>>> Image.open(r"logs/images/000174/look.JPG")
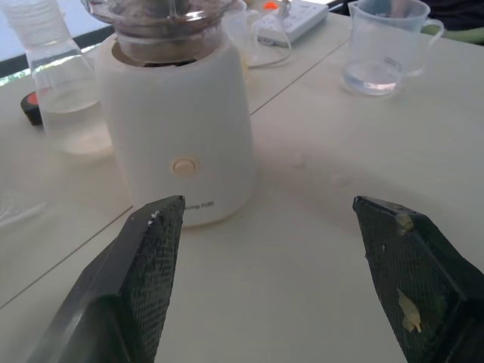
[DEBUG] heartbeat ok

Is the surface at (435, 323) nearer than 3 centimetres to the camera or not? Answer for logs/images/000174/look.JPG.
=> Nope.
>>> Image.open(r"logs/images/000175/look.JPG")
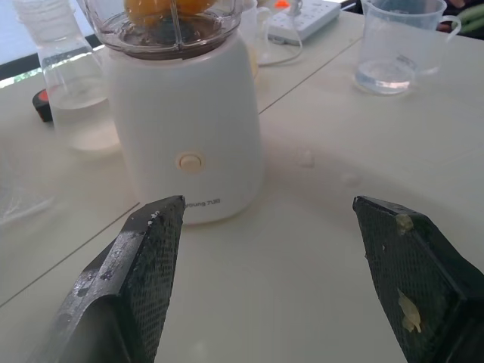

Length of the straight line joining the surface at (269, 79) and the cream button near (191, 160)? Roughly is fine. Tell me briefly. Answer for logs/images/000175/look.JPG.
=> approx 28 centimetres
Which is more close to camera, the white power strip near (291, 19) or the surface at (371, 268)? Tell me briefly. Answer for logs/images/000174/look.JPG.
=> That's the surface at (371, 268).
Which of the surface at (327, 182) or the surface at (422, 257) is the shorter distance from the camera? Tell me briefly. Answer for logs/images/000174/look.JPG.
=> Looks like the surface at (422, 257).
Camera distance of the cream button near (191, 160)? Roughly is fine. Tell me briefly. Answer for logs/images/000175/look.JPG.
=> Depth: 23 centimetres.
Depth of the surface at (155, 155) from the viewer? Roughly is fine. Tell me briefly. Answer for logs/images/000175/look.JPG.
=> Estimated at 23 centimetres.
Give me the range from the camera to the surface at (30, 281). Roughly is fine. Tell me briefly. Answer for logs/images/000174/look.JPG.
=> Close to 26 centimetres.
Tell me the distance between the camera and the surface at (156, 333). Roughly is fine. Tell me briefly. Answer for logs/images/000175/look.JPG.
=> That's 7 centimetres.
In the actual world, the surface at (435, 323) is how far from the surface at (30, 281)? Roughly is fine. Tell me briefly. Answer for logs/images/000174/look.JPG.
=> ~31 centimetres
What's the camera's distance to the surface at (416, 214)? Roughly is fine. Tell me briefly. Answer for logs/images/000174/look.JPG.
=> Roughly 7 centimetres from the viewpoint.
